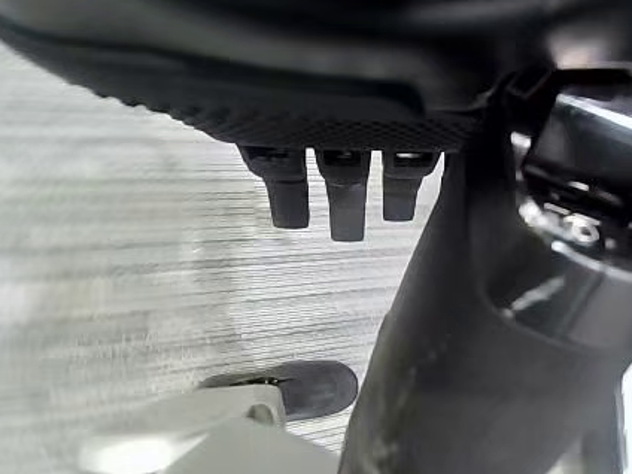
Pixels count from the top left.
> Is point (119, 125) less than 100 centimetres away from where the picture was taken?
yes
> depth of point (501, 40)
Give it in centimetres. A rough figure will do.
5 centimetres
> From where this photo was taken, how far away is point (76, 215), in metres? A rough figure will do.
0.60 metres
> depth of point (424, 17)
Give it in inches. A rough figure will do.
2 inches
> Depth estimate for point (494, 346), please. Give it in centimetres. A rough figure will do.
7 centimetres
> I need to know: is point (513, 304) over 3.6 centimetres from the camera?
yes
